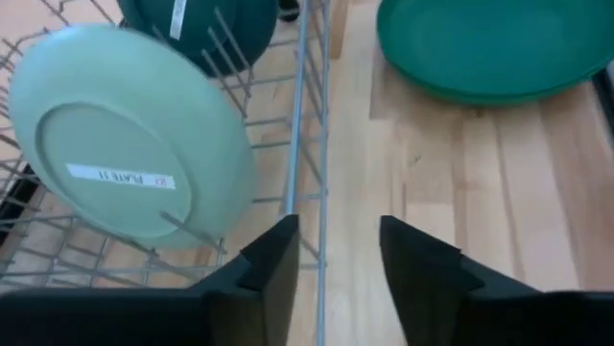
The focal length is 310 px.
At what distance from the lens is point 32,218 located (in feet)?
1.343

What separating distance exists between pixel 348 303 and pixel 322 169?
14.4 centimetres

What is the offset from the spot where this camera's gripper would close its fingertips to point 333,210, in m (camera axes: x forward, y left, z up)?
(0.218, -0.014, -0.018)

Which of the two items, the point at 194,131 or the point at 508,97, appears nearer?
the point at 194,131

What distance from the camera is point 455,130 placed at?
33.8 centimetres

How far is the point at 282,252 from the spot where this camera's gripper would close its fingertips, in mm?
38

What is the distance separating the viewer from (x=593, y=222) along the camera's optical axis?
0.859 ft

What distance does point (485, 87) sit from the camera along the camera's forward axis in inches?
13.13

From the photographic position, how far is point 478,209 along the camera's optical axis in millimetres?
292

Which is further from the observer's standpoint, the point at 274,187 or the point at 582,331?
the point at 274,187

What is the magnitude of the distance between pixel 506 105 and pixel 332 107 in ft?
0.642

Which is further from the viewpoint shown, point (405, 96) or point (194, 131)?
point (405, 96)

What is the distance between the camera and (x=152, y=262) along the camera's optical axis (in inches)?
13.57

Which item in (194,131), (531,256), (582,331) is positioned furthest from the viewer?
(531,256)

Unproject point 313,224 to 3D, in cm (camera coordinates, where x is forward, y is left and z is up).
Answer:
(32.8, -0.3, -5.1)

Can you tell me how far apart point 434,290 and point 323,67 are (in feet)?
1.258

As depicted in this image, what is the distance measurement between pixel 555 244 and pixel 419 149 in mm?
146

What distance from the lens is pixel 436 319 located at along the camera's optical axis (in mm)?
66

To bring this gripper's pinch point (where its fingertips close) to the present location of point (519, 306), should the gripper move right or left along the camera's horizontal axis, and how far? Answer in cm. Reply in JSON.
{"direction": "right", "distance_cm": 2.0}

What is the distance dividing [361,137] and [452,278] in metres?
0.310

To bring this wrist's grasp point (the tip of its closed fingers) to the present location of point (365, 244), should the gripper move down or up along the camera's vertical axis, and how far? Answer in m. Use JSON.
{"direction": "down", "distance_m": 0.048}

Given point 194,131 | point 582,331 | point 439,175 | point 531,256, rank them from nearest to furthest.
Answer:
point 582,331, point 194,131, point 531,256, point 439,175

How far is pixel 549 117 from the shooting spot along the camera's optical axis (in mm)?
318

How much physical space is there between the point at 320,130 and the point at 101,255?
30.1 cm

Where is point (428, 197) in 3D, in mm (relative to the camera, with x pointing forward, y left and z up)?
(309, -118, -21)

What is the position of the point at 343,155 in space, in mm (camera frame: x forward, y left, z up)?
(359, -39, 24)

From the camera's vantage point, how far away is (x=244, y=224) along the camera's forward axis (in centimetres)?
34.7
